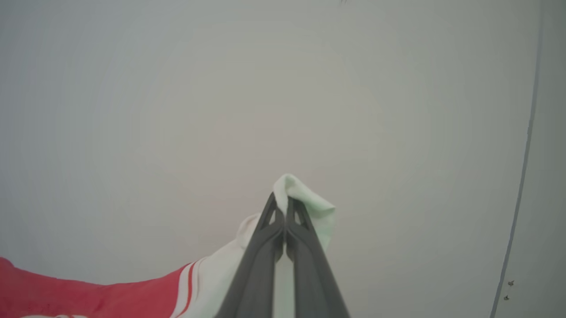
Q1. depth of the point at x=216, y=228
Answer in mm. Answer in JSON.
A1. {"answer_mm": 474}

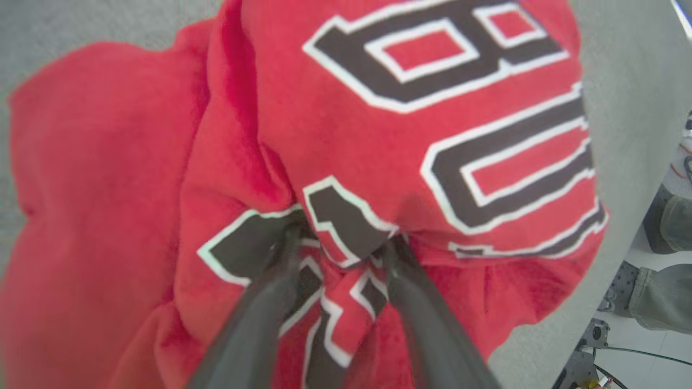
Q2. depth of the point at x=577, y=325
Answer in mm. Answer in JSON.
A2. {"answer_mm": 183}

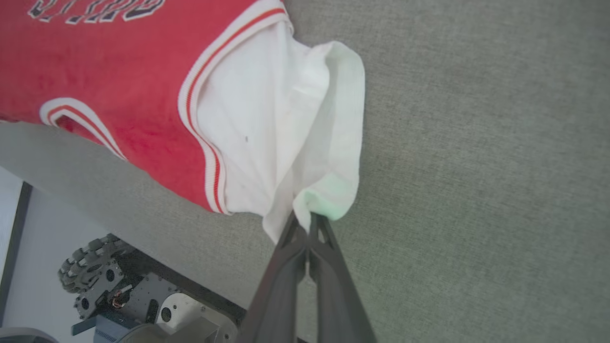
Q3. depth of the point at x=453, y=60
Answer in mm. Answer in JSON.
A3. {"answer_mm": 137}

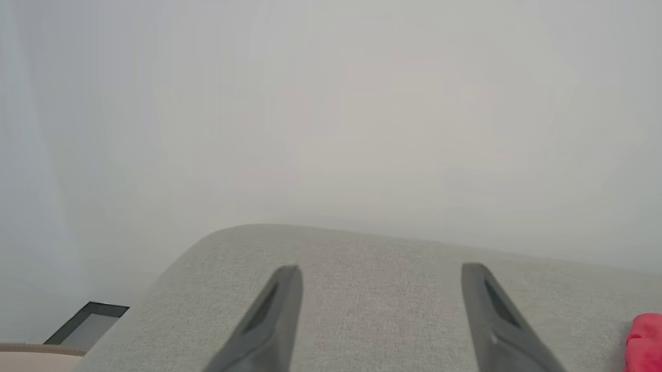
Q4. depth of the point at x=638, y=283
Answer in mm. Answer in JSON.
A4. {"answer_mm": 432}

